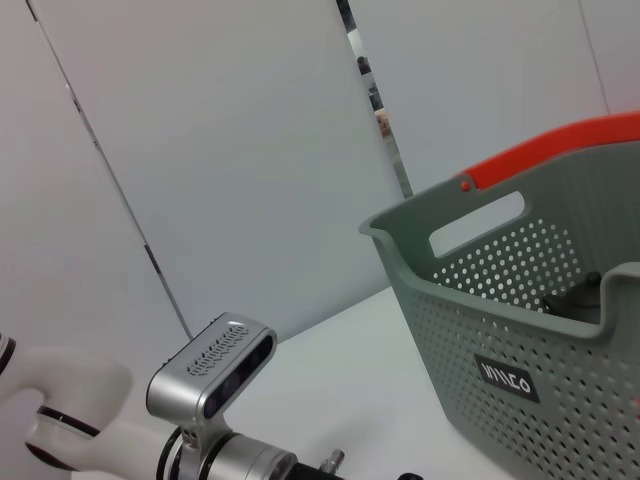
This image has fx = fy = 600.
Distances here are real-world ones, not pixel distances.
Question: Measure the straight-line distance from the spot at pixel (334, 205) to the spot at pixel (348, 89). Round it.
Answer: 17 centimetres.

Question: how much further is the spot at pixel (348, 89) than the spot at pixel (186, 419) from the cam
Round it.
Answer: 55 centimetres.

Question: camera to the spot at pixel (336, 409) distance pls
Round it.
Answer: 64 centimetres.

Question: What distance separates the spot at pixel (537, 309) from the camera? Round it.
Answer: 60 centimetres.

